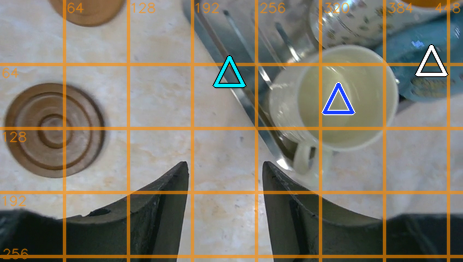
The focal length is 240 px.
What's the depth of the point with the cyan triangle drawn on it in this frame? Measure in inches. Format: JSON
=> {"estimate_in": 10.9}
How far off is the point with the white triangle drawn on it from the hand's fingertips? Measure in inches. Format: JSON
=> {"estimate_in": 7.9}
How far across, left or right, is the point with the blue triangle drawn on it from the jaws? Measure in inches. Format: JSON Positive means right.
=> {"right_in": 5.1}
